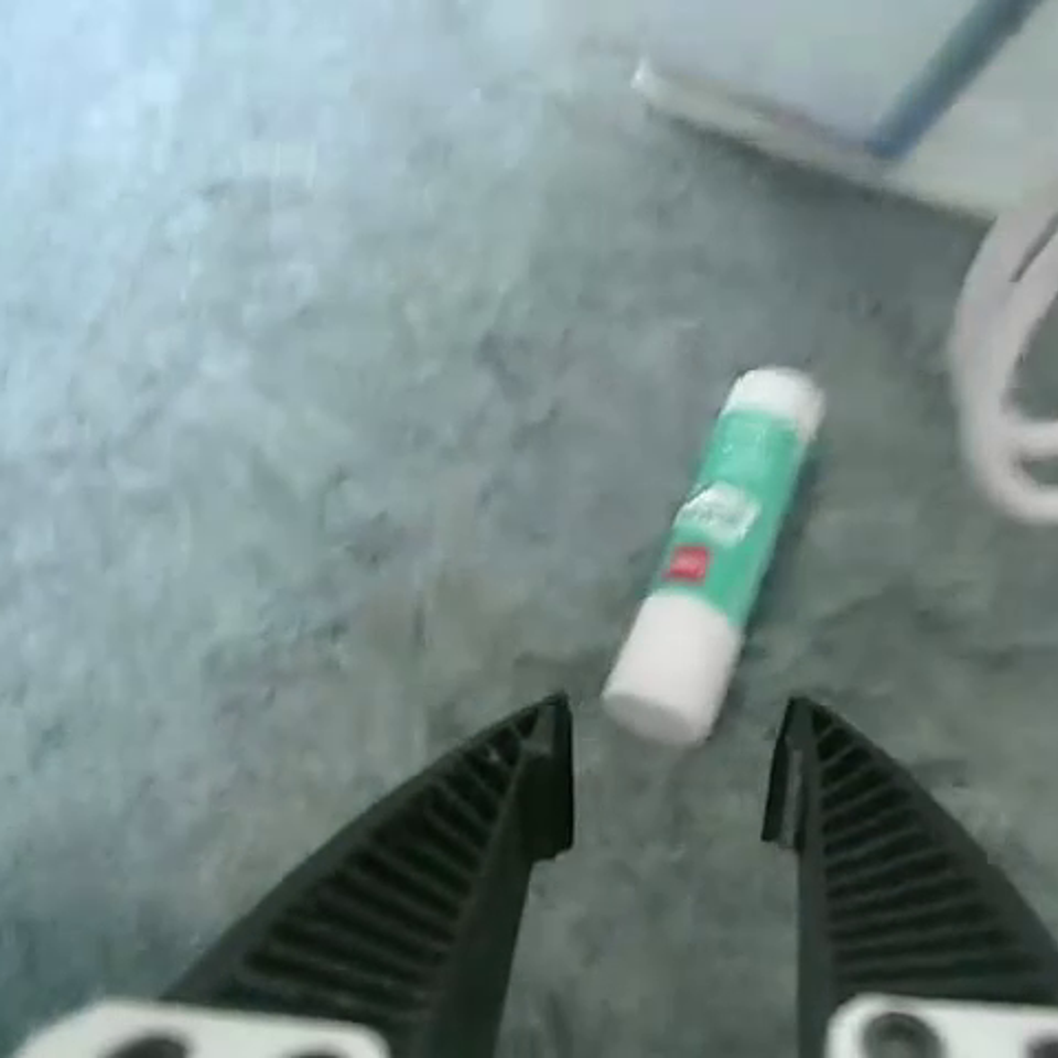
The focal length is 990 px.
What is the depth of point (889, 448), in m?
0.221
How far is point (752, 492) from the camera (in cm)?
19.4
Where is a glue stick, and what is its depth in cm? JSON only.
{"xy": [671, 673], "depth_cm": 17.8}
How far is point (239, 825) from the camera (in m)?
0.172
